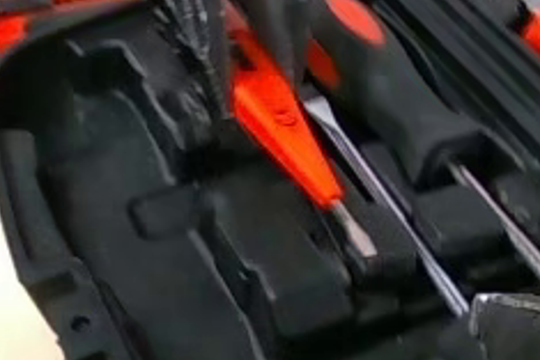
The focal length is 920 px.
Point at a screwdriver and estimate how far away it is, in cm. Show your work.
Pixel: (364, 67)
Endpoints: (410, 174), (470, 120)
Size in the image = sqrt((470 - 410)**2 + (174 - 120)**2) = 81 px
Real size ~ 2.2 cm
Distance from the camera = focal length * real size / size in the image = 920 * 2.2 / 81 = 25.0 cm
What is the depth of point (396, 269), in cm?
23.0
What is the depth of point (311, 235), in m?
0.242
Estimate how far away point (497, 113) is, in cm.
25.7
